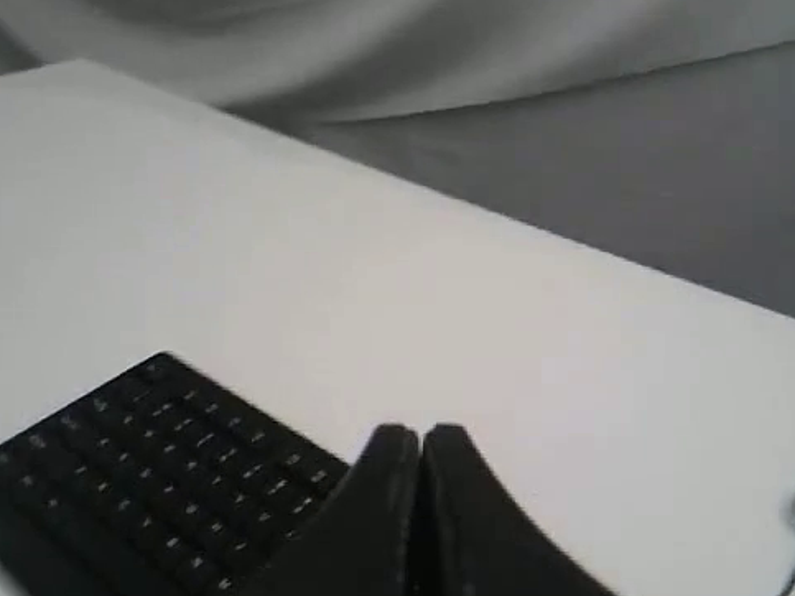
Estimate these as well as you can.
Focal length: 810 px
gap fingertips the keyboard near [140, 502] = 32.7cm
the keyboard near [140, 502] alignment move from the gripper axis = 13.3cm left / 16.6cm down
